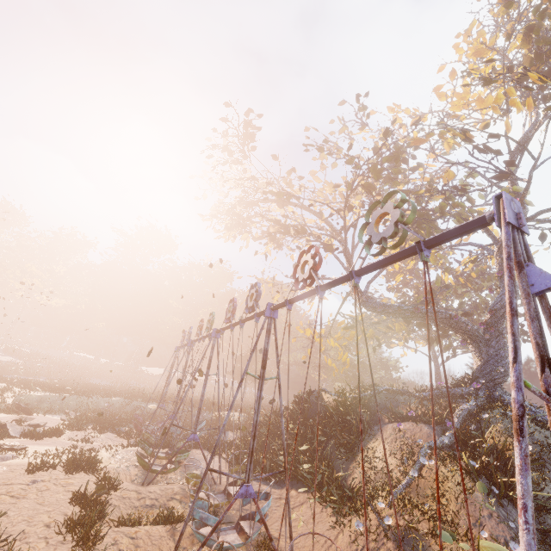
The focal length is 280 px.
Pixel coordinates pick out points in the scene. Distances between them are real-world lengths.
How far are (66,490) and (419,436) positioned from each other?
13.4 meters

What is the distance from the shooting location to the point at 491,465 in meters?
9.10

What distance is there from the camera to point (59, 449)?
12742 millimetres

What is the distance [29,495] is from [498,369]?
2124 centimetres

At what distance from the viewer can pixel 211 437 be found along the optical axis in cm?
1997

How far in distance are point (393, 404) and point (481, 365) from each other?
593cm

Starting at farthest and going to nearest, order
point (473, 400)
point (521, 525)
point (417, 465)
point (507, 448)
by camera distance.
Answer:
point (473, 400) > point (507, 448) > point (417, 465) > point (521, 525)

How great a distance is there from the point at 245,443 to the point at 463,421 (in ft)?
38.7

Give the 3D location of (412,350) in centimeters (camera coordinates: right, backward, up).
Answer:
(2182, -4378, -1197)

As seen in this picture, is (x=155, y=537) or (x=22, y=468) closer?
(x=155, y=537)

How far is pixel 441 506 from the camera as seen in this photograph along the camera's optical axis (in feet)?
28.2

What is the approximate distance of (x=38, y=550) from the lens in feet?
19.9

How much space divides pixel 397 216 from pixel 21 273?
7524 cm

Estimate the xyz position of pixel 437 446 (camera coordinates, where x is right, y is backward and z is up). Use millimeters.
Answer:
(6337, -10758, -6673)

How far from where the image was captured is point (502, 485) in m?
8.38

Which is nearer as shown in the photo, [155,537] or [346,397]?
[155,537]

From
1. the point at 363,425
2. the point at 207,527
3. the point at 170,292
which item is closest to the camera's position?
the point at 207,527

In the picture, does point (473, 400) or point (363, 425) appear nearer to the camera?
point (363, 425)

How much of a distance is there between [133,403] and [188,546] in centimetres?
2345

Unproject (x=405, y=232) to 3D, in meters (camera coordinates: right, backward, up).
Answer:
(2.07, -4.37, 0.68)

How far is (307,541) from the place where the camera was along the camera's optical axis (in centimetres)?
841

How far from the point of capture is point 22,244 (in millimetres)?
60750

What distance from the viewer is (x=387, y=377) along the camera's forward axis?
48.7 m
